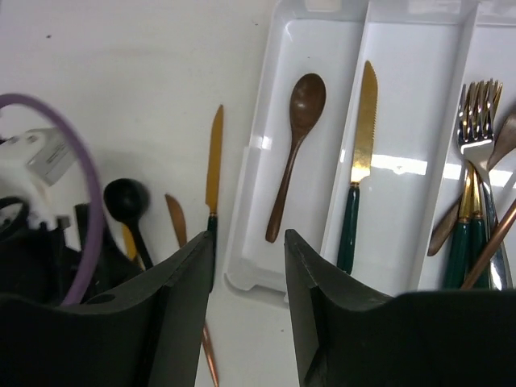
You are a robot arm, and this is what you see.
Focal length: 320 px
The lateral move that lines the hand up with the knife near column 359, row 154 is 9.6 centimetres right.
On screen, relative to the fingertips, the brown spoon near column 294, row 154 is higher.
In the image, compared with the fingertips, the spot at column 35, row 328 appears lower.
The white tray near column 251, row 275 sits 18.0 centimetres from the gripper's fingertips.
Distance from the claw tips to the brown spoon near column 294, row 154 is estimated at 17.0 centimetres.
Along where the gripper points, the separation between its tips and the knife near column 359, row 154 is 13.2 centimetres.
